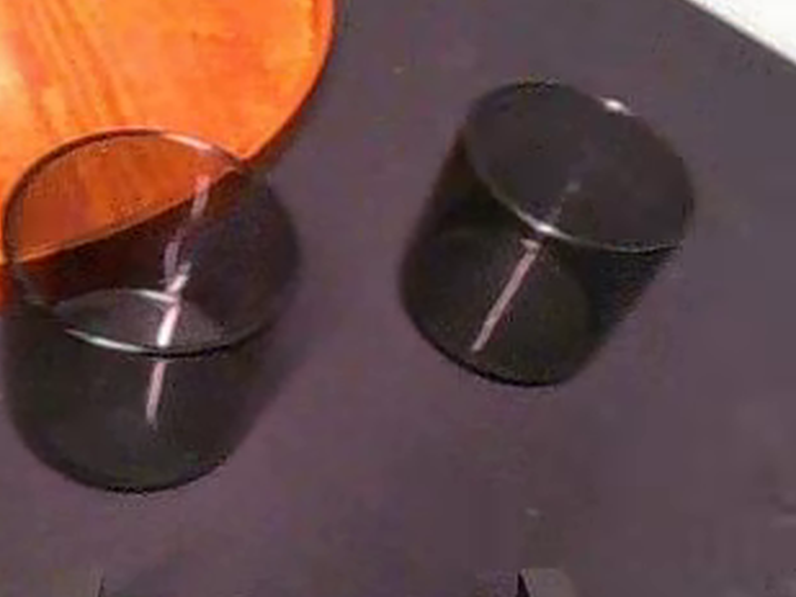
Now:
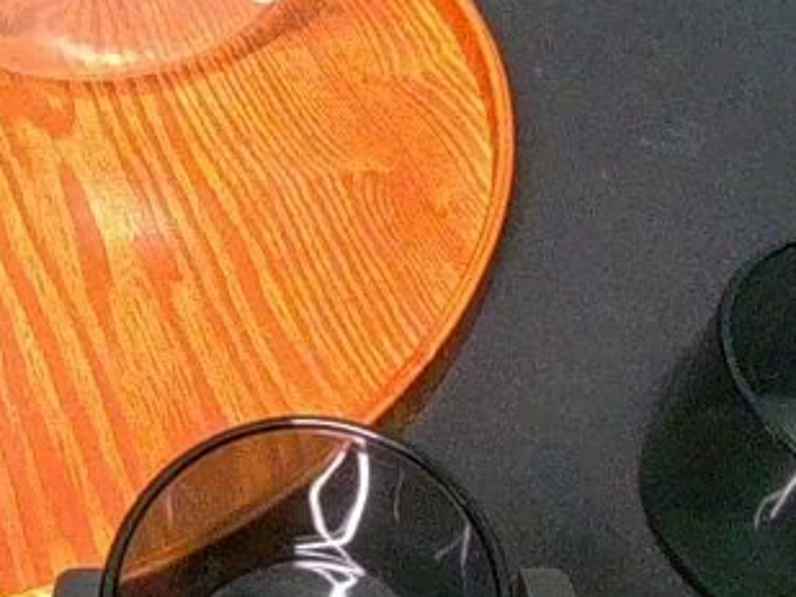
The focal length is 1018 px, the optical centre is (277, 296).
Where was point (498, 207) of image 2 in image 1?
[313, 71]
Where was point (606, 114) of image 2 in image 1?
[402, 27]
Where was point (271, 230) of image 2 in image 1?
[128, 60]
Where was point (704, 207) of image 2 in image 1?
[467, 99]
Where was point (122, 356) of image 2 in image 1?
out of view
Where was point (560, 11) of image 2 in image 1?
out of view
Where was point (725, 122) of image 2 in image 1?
[490, 47]
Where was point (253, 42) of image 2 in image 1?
out of view
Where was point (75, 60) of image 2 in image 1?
out of view
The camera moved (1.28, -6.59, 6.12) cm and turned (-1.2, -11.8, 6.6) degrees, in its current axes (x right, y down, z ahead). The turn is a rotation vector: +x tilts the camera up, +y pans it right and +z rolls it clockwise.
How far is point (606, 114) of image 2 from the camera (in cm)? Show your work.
Same point in image 1: (402, 27)
Lens distortion: small
With the camera's turn undone = (402, 27) rotated by (1.2, 11.8, -6.6) degrees = (589, -34)
Disparity in y = -34 - 114 = -148 px
Pixels from centre = -34 - 296 = -330 px
Depth = (focal length · move down - pixels from centre · move ahead) / disparity = (1018 · (-6.59) - (-330) · 6.12) / (-148) = (-6708.62 - (-2019.6)) / (-148) = -4689.02 / (-148) = 31.7 cm
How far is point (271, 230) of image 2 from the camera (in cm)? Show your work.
Same point in image 1: (128, 60)
Lens distortion: small
With the camera's turn undone = (128, 60) rotated by (1.2, 11.8, -6.6) degrees = (311, 47)
Disparity in y = 47 - 230 = -183 px
Pixels from centre = 47 - 296 = -249 px
Depth = (focal length · move down - pixels from centre · move ahead) / disparity = (1018 · (-6.59) - (-249) · 6.12) / (-183) = (-6708.62 - (-1523.88)) / (-183) = -5184.74 / (-183) = 28.3 cm
